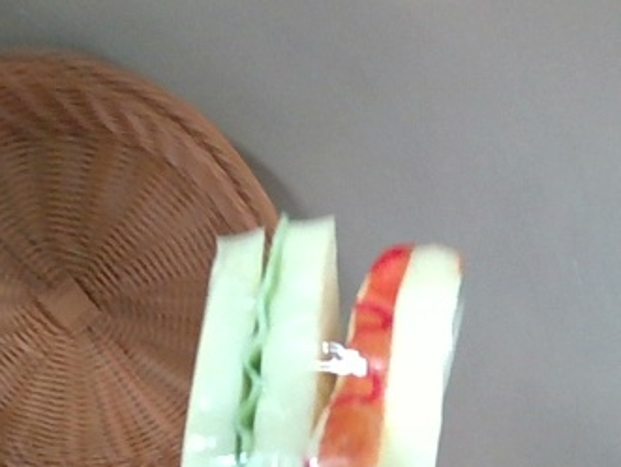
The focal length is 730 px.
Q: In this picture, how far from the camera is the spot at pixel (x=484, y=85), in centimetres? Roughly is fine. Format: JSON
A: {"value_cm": 45}
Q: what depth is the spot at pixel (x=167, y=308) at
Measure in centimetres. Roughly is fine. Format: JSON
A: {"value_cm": 47}
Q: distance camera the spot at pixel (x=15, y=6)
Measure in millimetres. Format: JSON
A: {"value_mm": 475}
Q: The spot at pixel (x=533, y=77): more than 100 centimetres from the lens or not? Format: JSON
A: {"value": false}
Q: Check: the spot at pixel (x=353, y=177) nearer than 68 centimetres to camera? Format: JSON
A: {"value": true}
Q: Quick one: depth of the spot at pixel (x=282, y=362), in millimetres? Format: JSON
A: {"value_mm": 126}
